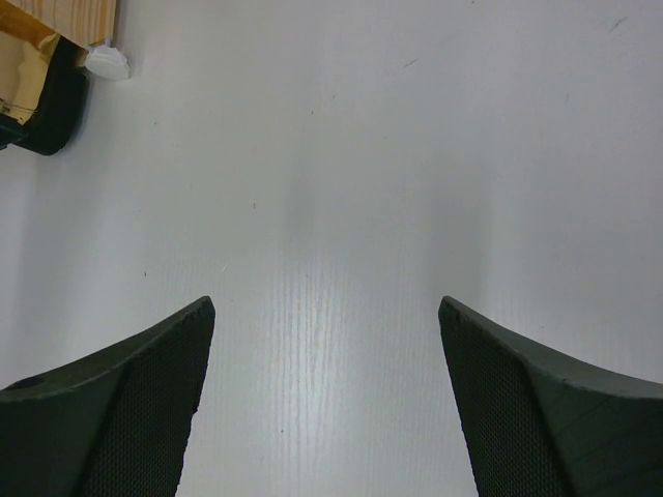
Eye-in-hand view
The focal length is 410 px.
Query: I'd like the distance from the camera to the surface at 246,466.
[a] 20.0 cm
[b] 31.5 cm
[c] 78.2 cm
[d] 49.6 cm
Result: b
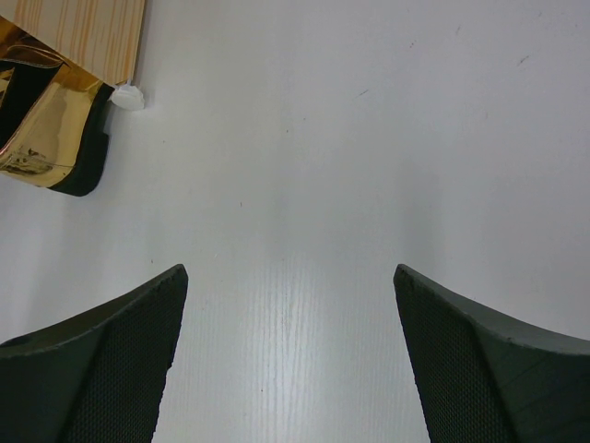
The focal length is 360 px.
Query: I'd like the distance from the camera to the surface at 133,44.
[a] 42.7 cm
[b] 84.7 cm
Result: a
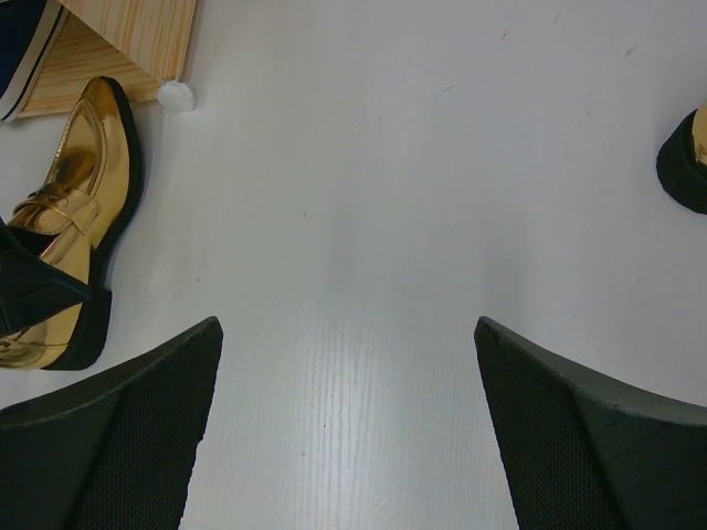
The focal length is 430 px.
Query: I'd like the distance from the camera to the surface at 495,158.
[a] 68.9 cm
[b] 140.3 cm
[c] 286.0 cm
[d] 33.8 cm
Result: d
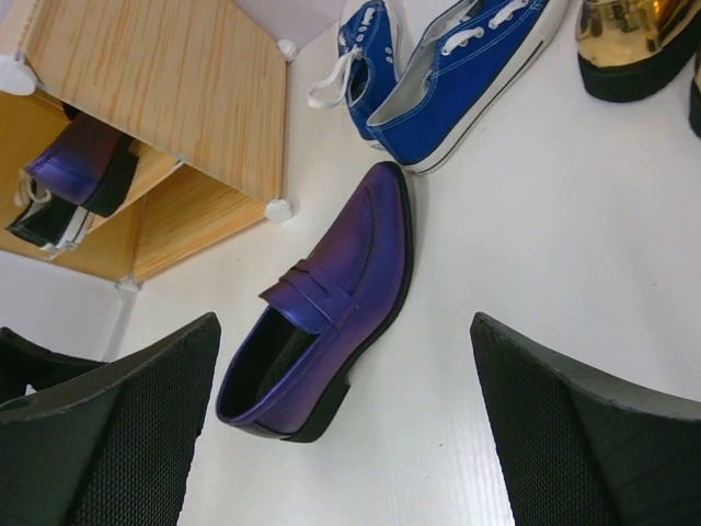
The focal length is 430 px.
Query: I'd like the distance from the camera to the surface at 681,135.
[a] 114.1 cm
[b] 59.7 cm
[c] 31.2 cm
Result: c
